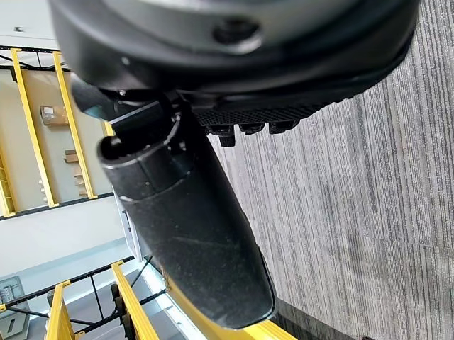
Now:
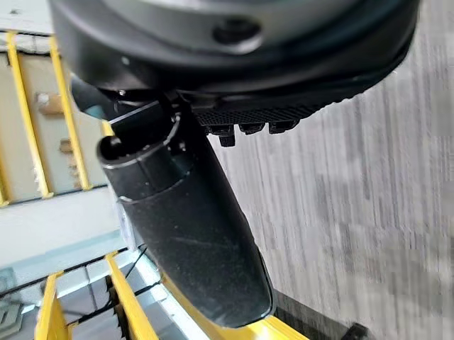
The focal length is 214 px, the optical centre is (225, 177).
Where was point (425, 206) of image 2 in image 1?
[434, 219]
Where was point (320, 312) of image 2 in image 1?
[330, 325]
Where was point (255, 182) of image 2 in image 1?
[260, 192]
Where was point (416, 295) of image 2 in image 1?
[427, 308]
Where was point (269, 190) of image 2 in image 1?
[274, 201]
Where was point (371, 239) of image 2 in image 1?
[379, 252]
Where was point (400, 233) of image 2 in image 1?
[409, 246]
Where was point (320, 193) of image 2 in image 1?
[325, 204]
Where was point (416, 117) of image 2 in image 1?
[421, 130]
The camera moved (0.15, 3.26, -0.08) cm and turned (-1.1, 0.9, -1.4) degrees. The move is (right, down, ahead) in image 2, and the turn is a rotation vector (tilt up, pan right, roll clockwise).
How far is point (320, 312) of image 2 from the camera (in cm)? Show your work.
Same point in image 1: (330, 325)
Lens distortion: small
With the camera's turn undone = (330, 325) rotated by (1.1, -0.9, 1.4) degrees = (321, 320)
Disparity in y = 320 - 312 = 8 px, too small to triangulate
Estimated depth: about 85.2 cm
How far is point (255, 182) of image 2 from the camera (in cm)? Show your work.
Same point in image 1: (260, 192)
Lens distortion: small
With the camera's turn undone = (260, 192) rotated by (1.1, -0.9, 1.4) degrees = (256, 189)
Disparity in y = 189 - 182 = 7 px, too small to triangulate
Estimated depth: about 101.3 cm
